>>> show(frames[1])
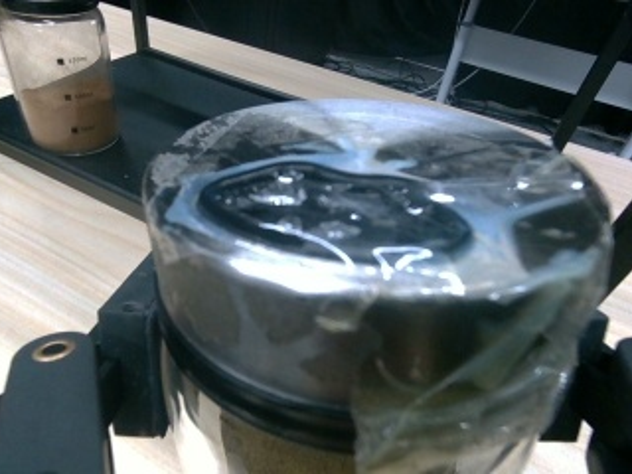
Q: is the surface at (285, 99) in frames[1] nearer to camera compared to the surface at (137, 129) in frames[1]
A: No
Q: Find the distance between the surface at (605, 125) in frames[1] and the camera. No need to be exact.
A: 2047mm
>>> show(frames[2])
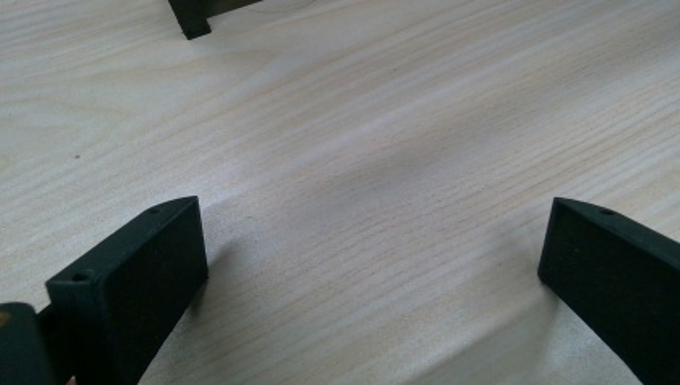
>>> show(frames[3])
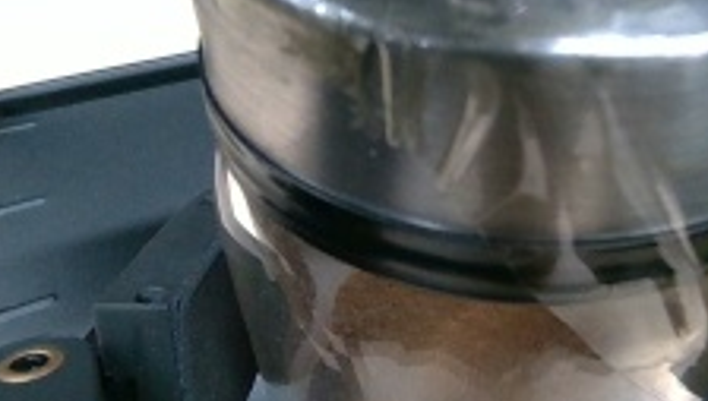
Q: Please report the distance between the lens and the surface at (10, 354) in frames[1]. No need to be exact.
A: 187mm
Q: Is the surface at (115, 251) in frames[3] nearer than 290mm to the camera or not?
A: Yes
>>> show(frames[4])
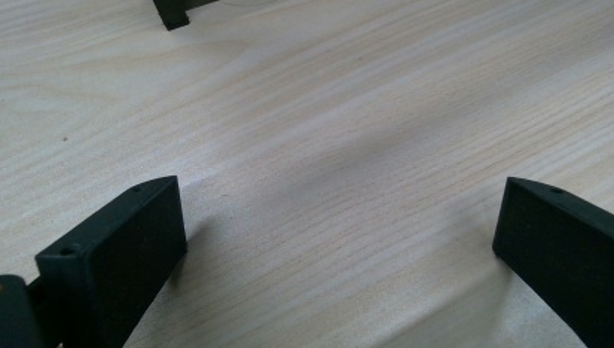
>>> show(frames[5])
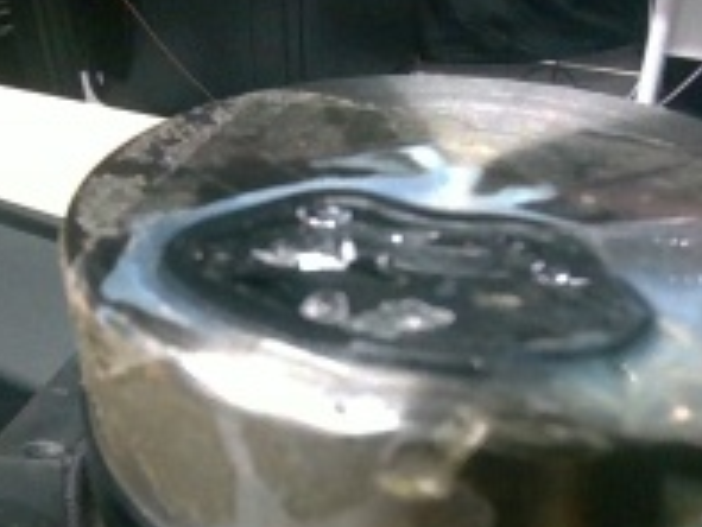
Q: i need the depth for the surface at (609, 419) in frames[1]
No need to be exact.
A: 71mm
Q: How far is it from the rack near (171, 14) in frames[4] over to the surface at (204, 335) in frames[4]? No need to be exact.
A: 176mm
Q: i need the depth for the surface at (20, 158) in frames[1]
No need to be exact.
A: 298mm
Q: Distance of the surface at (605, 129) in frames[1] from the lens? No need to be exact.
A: 2054mm
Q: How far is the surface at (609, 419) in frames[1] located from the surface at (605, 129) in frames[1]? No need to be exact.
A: 2423mm
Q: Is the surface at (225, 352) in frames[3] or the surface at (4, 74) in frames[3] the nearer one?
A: The surface at (225, 352) in frames[3]
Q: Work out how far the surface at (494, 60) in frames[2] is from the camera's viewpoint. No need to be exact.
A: 189mm
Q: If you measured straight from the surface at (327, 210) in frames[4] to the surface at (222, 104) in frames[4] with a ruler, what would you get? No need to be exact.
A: 80mm
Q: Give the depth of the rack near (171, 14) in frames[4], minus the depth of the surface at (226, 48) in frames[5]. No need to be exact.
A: -1559mm
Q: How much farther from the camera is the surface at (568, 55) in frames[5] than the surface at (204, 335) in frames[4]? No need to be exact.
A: 1962mm
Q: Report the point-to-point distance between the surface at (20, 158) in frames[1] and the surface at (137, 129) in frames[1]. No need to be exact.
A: 85mm
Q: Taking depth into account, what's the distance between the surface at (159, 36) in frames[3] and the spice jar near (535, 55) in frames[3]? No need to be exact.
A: 284mm
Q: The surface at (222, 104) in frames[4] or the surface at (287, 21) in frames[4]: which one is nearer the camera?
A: The surface at (222, 104) in frames[4]
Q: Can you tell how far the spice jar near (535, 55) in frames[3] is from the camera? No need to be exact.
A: 44mm
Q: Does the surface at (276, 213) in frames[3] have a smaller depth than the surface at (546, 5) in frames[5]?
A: Yes
